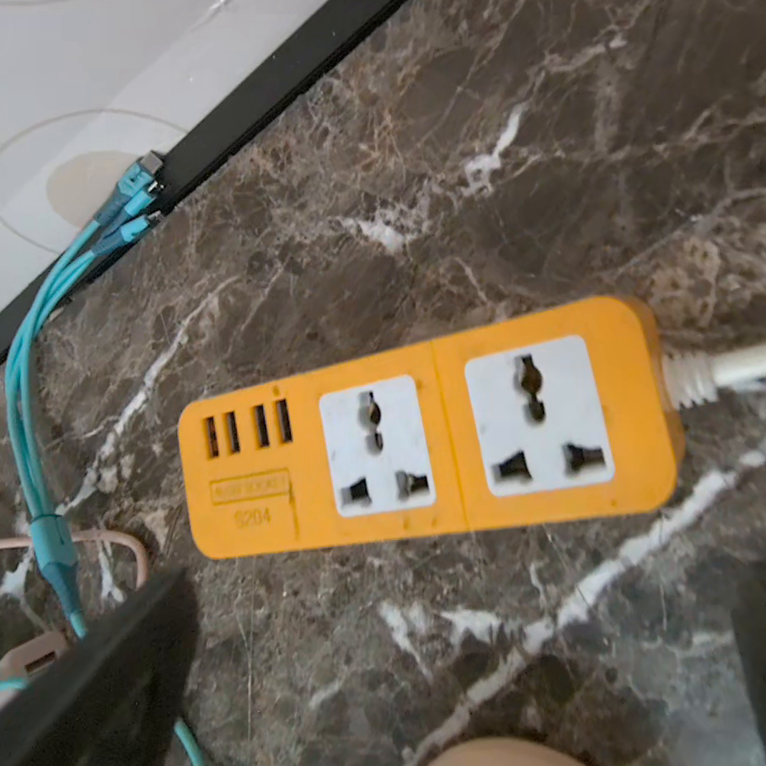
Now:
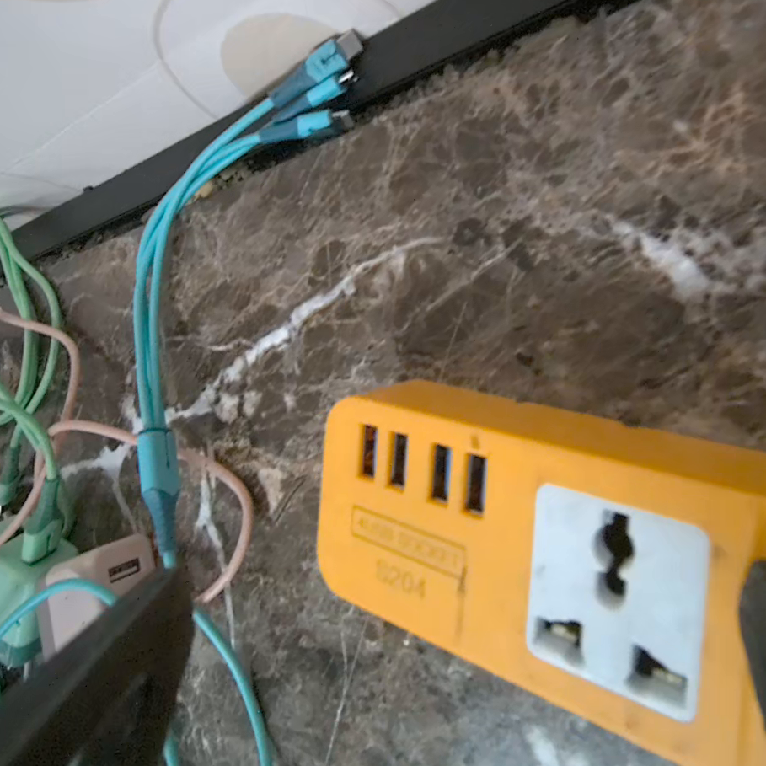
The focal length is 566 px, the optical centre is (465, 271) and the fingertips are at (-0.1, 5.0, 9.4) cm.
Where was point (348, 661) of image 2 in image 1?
[246, 637]
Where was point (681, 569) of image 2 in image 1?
[405, 406]
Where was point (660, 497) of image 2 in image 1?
[382, 368]
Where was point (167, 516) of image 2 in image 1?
[68, 584]
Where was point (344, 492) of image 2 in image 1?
[201, 475]
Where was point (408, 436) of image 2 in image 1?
[234, 410]
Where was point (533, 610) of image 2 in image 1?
[336, 486]
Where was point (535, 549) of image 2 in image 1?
[327, 443]
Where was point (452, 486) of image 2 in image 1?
[271, 430]
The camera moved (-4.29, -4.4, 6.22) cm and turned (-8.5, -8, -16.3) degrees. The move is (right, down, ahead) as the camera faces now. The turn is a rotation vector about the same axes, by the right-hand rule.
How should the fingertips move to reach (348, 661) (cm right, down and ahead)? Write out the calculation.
Same point in image 1: (246, 637)
Lens distortion: small
Corrected for the turn = (246, 637) rotated by (8.5, 8, 16.3) degrees = (273, 459)
Disparity in y = 459 - 661 = -202 px
Pixels from centre = 459 - 271 = 188 px
Depth = (focal length * move down - pixels from centre * move ahead) / disparity = (566 * (-4.4) - 188 * 6.22) / (-202) = (-2490.4 - 1169.36) / (-202) = -3659.76 / (-202) = 18.1 cm
Right of the camera ≈ -3.8 cm
Down from the camera ≈ 11.7 cm
From the fingertips = (right, down, depth) - fingertips = (-3.8, 11.7, 18.1) - (-0.1, 5.0, 9.4) = (-3.7, 6.7, 8.7) cm
If I closed now, would that point be between the fingertips? no
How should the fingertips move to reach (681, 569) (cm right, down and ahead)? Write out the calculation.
Same point in image 1: (405, 406)
Lens distortion: small
Corrected for the turn = (405, 406) rotated by (8.5, 8, 16.3) degrees = (461, 309)
Disparity in y = 309 - 569 = -260 px
Pixels from centre = 309 - 271 = 38 px
Depth = (focal length * move down - pixels from centre * move ahead) / disparity = (566 * (-4.4) - 38 * 6.22) / (-260) = (-2490.4 - 236.36) / (-260) = -2726.76 / (-260) = 10.5 cm
Right of the camera ≈ 4.0 cm
Down from the camera ≈ 5.2 cm
From the fingertips = (right, down, depth) - fingertips = (4.0, 5.2, 10.5) - (-0.1, 5.0, 9.4) = (4.1, 0.2, 1.1) cm
If I closed now, would that point be between the fingertips? maybe
